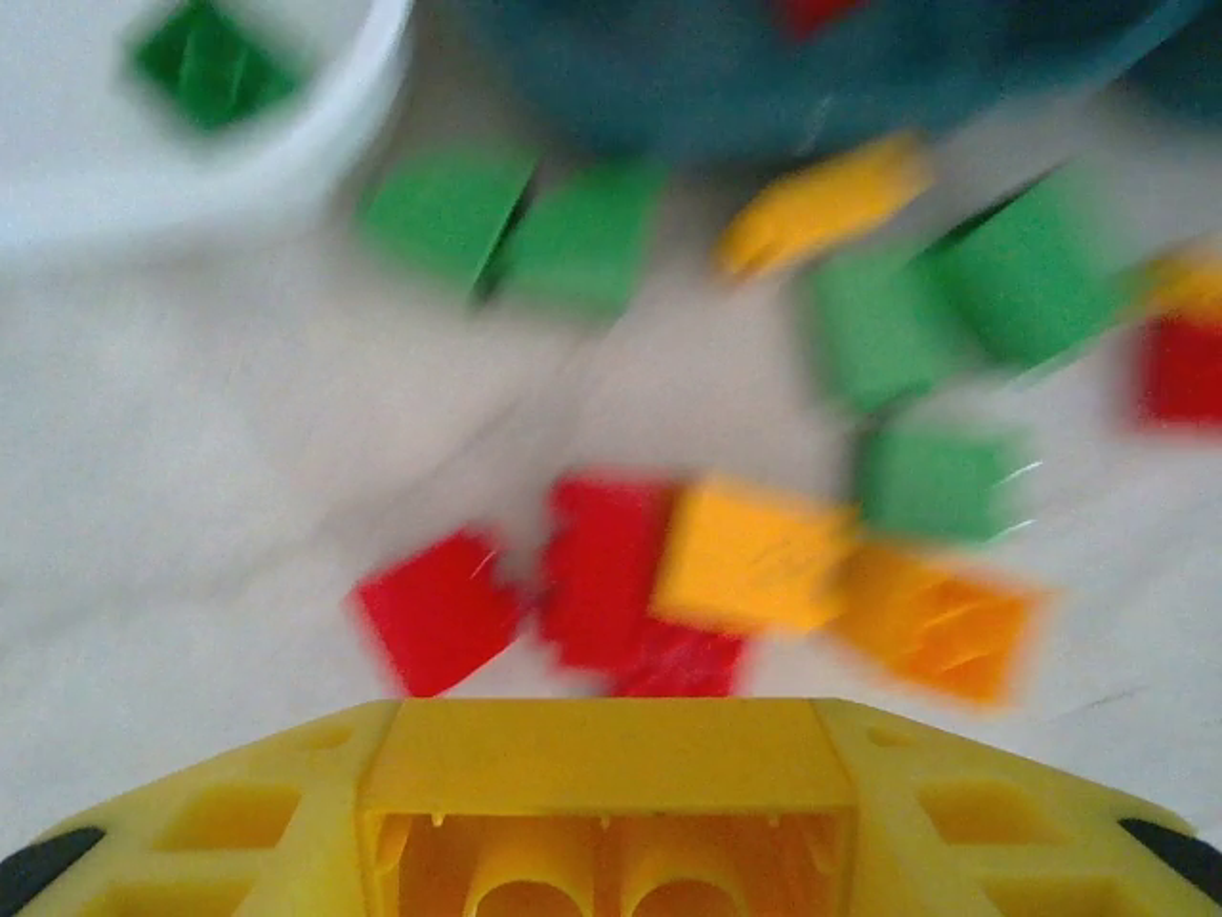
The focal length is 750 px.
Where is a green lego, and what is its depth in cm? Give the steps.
Location: (210, 62)
Edge pixels: (175, 107), (248, 34)
Span in pixels = √((248 − 175)² + (107 − 34)²) = 103 px
Physical span ≈ 2.4 cm
Depth = focal length × physical span ÷ span in pixels = 750 × 2.4 ÷ 103 = 17.5 cm
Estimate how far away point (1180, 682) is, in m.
0.224
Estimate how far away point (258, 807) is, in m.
0.070
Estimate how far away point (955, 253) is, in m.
0.186
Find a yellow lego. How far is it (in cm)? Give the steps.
Location: (600, 767)
Edge pixels: (98, 808), (1154, 808)
Span in pixels = 1154 − 98 = 1056 px
Physical span ≈ 9.3 cm
Depth = focal length × physical span ÷ span in pixels = 750 × 9.3 ÷ 1056 = 6.6 cm
